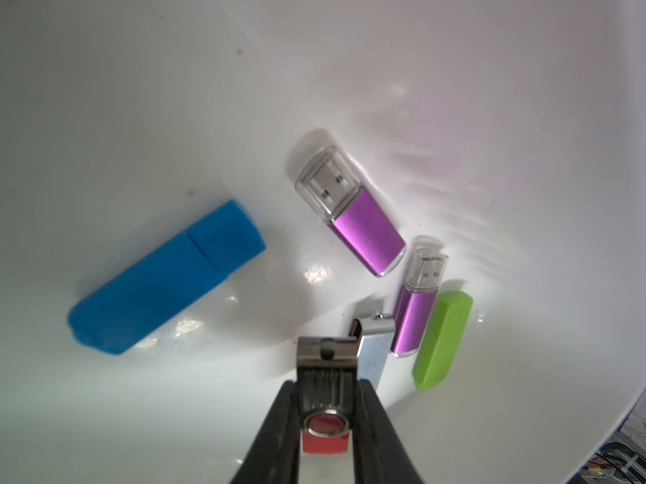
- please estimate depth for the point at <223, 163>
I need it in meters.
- Close to 0.073 meters.
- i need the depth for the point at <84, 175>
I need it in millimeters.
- Roughly 64 millimeters.
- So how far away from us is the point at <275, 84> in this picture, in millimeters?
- Estimated at 68 millimeters.
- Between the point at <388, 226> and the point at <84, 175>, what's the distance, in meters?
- approx 0.086 meters
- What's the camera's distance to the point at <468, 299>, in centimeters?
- 13.4 centimeters, roughly.
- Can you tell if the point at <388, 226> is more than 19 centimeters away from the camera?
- no
